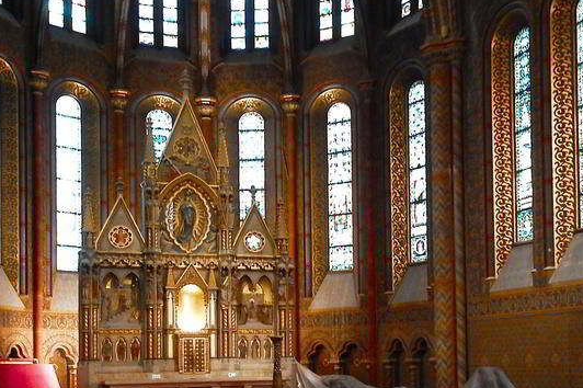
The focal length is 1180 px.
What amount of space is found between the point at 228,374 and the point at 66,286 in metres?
6.42

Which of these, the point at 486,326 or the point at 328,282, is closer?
the point at 486,326

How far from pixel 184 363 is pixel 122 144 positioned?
26.7 feet

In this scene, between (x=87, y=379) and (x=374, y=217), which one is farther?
(x=374, y=217)

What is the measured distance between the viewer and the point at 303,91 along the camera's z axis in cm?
3209

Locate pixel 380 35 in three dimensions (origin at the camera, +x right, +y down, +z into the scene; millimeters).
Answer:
(2295, -4068, 30338)

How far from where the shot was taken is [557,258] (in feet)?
75.0

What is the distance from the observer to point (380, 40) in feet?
99.4

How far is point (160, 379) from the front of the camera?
79.2 ft

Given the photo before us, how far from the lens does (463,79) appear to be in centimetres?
2636

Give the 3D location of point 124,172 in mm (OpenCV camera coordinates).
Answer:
(-4421, -565, 31290)

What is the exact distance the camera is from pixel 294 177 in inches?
1246

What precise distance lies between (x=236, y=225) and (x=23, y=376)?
20.9 feet

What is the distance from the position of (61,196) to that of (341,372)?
8477mm

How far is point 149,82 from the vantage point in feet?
105

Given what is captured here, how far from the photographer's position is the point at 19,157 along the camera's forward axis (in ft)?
96.1

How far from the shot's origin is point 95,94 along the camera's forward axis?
31.4 meters

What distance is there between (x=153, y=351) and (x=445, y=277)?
6.52 m

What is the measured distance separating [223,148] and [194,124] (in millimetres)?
868

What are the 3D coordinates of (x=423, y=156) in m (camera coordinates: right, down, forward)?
(3.22, -0.92, 28.81)

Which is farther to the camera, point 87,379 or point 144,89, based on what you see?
point 144,89
